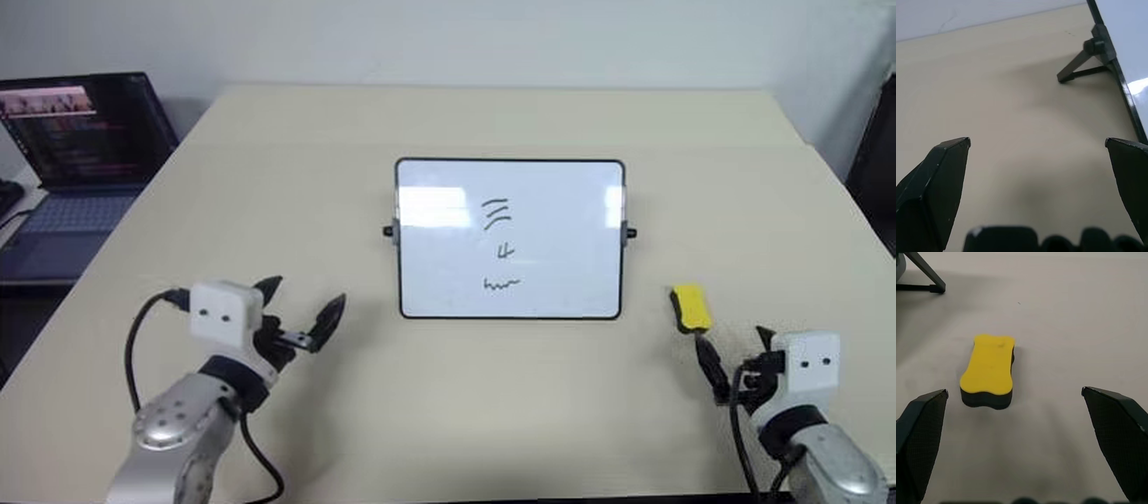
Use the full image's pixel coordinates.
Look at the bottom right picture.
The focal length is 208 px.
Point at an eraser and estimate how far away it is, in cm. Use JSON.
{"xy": [988, 370], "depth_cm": 14.8}
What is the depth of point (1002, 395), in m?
0.135
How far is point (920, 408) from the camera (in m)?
0.073
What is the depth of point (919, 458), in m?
0.068
